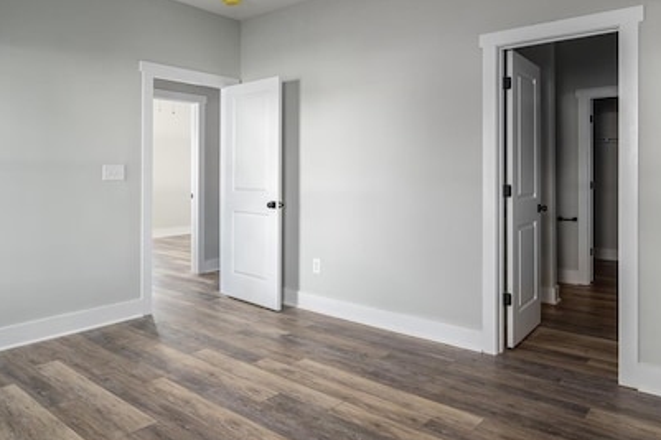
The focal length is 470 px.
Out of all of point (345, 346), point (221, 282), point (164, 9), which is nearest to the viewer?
point (345, 346)

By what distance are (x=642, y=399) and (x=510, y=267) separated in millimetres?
1036

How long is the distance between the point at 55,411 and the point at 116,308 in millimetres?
1525

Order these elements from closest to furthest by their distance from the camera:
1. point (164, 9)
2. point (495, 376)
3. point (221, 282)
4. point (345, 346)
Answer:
point (495, 376) → point (345, 346) → point (164, 9) → point (221, 282)

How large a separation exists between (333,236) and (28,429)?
97.4 inches

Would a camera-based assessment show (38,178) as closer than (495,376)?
No

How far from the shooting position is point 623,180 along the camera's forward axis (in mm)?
2701

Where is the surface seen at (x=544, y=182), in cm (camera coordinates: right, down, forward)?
(194, -35, 421)

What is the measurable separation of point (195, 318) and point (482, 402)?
250 centimetres

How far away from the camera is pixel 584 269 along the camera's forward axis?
5.25 meters

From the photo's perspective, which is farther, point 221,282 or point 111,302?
point 221,282

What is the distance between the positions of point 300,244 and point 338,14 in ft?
6.96

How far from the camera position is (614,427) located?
238cm

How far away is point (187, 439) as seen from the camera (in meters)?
2.34

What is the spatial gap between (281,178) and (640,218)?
9.10ft

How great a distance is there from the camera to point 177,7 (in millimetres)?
4226

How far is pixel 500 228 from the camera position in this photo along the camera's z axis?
3.24 meters

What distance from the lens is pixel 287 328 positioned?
12.8 feet

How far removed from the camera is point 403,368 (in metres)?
3.12

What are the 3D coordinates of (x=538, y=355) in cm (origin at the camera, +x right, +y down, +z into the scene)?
(142, 91, 330)

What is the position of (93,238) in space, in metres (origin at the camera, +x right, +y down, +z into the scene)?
(-1.92, 0.13, 3.88)

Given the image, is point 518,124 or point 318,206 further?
point 318,206

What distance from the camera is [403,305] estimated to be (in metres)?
3.77
